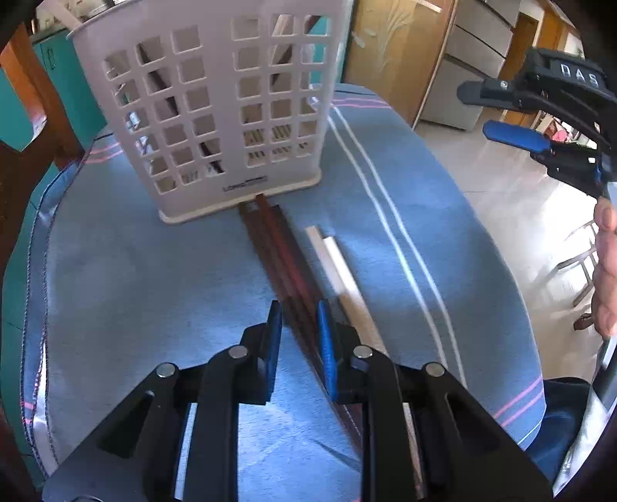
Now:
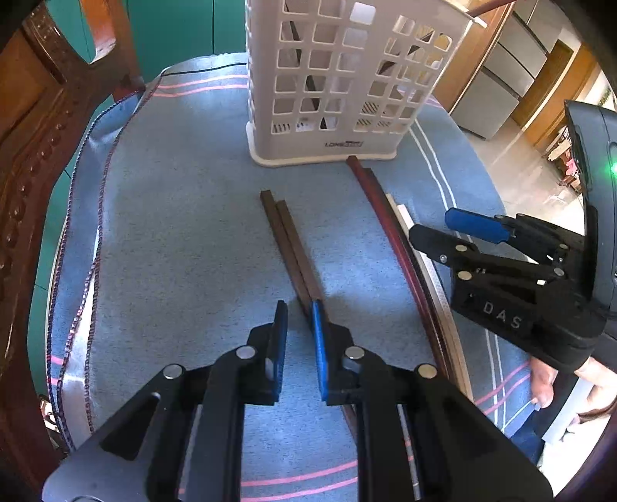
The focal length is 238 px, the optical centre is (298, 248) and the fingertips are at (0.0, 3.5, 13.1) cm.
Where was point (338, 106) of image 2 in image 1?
[219, 146]
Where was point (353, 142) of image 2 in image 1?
[254, 179]
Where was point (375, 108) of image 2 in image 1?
[262, 136]
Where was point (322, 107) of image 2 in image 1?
[197, 154]
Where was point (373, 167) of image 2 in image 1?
[283, 202]
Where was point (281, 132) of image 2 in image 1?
[170, 190]
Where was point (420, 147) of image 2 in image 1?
[353, 161]
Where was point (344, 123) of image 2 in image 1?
[232, 162]
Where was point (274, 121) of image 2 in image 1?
[157, 182]
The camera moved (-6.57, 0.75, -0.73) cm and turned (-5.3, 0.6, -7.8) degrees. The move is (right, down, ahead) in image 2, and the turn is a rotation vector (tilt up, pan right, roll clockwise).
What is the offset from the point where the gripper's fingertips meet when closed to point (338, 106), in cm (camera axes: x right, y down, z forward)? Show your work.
Same point in image 1: (219, 146)
Lens distortion: too large to triangulate
Depth ≈ 12.1 cm
Right of the camera ≈ 2.4 cm
Down from the camera ≈ -8.4 cm
Offset = (right, down, depth) - fingertips = (2.4, -8.4, 12.1) - (0.0, 3.5, 13.1) = (2.4, -11.9, -1.0) cm
Would the fingertips close on that exact spot? no
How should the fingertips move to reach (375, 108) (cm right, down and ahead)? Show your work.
Same point in image 1: (262, 136)
Lens distortion: too large to triangulate
Depth ≈ 12.3 cm
Right of the camera ≈ 4.8 cm
Down from the camera ≈ -8.6 cm
Offset = (right, down, depth) - fingertips = (4.8, -8.6, 12.3) - (0.0, 3.5, 13.1) = (4.8, -12.1, -0.8) cm
Would the fingertips close on that exact spot? no
